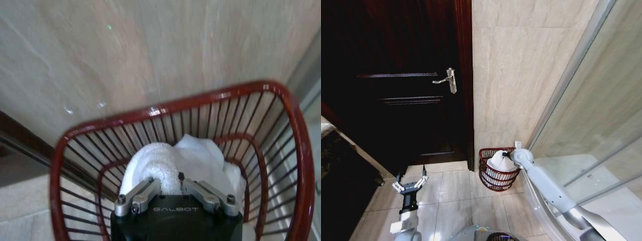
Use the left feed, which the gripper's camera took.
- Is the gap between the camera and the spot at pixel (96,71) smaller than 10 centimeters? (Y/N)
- N
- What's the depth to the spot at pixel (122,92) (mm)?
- about 246 millimeters
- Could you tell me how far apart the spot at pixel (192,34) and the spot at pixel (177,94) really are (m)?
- about 0.085 meters
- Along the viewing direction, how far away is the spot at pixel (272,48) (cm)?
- about 22.2 centimeters
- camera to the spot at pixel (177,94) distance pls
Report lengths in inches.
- about 10.4 inches
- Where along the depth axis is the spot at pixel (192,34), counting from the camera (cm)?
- about 19.2 centimeters
